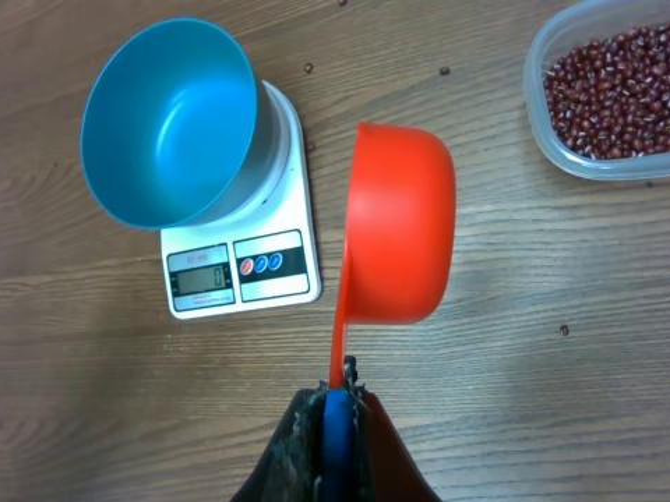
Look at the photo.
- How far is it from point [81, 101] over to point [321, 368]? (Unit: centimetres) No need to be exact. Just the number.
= 42
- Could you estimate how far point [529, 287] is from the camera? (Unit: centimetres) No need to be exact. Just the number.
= 34
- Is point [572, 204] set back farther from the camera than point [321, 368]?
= nope
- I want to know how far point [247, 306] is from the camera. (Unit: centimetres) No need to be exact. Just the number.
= 41
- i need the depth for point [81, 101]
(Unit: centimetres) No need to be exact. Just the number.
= 53
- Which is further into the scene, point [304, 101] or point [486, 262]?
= point [304, 101]
